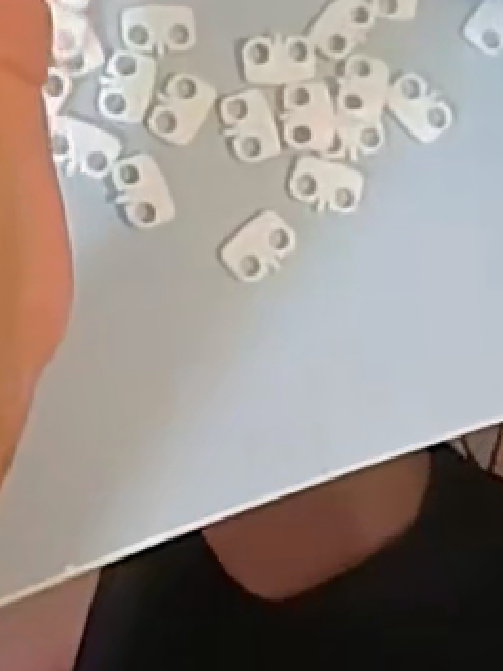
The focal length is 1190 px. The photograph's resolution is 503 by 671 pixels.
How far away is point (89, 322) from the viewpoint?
28.5cm

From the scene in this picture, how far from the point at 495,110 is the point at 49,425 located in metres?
0.139

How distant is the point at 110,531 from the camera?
0.927ft

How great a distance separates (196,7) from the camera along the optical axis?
0.970 feet

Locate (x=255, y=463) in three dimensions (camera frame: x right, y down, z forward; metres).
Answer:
(0.001, 0.031, 0.294)

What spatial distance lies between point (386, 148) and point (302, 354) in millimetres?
57

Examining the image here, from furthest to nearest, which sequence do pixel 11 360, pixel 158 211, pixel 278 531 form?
pixel 278 531
pixel 158 211
pixel 11 360

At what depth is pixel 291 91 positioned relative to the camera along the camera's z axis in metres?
0.297

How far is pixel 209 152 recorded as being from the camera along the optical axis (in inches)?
11.53

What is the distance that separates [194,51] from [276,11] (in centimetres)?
2.4

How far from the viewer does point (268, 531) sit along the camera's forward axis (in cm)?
45.7

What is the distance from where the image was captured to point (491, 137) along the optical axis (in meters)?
0.305

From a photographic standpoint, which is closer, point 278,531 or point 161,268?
point 161,268

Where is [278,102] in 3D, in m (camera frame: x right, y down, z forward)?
(0.007, -0.059, 0.296)

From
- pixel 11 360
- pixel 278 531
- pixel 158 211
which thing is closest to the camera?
pixel 11 360

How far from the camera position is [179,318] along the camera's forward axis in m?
0.291

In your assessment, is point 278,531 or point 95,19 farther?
point 278,531

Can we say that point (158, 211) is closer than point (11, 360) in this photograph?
No

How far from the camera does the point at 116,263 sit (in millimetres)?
286

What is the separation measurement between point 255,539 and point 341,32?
22.2 cm

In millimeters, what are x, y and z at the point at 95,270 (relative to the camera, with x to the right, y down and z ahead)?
(-37, -16, 285)

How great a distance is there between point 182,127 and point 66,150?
0.029m
